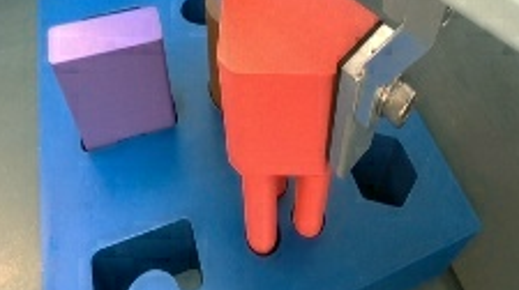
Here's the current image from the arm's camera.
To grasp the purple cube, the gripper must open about 5.0cm.
